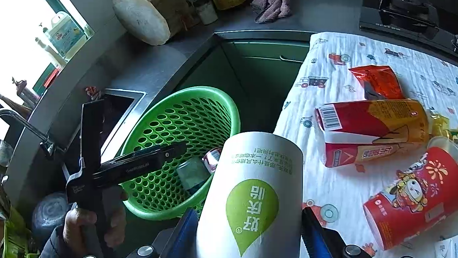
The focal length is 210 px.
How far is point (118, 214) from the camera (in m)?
0.209
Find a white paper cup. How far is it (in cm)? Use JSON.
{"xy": [244, 255], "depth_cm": 8.0}
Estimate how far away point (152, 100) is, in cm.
48.6
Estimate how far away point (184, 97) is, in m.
0.409
